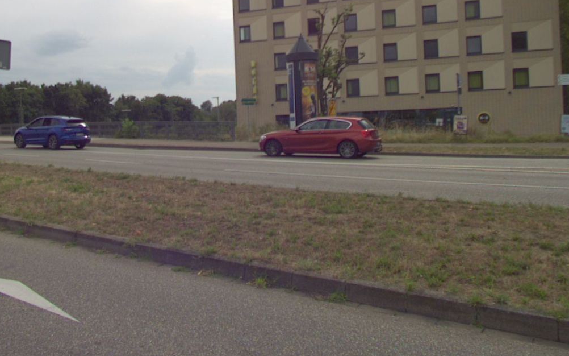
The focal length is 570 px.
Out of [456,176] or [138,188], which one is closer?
[138,188]

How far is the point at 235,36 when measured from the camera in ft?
170

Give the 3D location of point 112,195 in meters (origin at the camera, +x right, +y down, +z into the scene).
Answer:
(-2.71, 0.29, 8.72)

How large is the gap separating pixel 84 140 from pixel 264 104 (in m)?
28.2

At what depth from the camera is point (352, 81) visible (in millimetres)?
50102

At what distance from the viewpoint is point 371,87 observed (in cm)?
4974

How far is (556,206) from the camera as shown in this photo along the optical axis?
27.3 feet

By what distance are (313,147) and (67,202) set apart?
1251cm

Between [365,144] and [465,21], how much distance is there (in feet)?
106

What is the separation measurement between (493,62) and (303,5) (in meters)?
15.8

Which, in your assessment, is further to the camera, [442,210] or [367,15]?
[367,15]

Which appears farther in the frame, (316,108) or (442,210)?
(316,108)

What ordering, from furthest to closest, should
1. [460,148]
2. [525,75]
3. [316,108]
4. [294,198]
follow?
[525,75]
[316,108]
[460,148]
[294,198]

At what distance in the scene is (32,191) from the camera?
30.9ft

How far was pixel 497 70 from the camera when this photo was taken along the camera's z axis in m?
47.6

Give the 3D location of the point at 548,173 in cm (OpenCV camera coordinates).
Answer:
(586, -17, 1431)

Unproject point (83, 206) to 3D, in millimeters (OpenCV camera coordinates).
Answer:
(-2968, 440, 8133)

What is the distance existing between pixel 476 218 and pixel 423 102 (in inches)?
1719

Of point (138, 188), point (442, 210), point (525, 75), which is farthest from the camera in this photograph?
point (525, 75)

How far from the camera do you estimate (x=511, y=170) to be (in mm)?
15191

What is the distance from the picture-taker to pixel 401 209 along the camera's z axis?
23.6 ft

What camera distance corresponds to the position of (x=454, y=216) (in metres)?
6.81

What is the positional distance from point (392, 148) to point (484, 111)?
31.4 m
